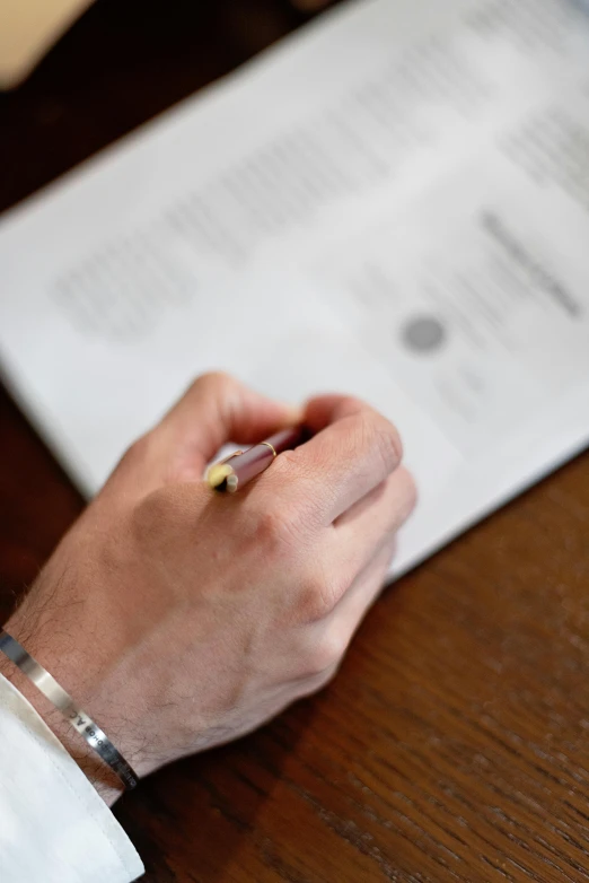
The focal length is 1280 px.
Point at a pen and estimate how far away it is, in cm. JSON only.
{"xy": [251, 462], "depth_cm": 43.9}
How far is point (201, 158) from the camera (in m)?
0.63
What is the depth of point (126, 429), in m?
0.55
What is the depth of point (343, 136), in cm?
61.9
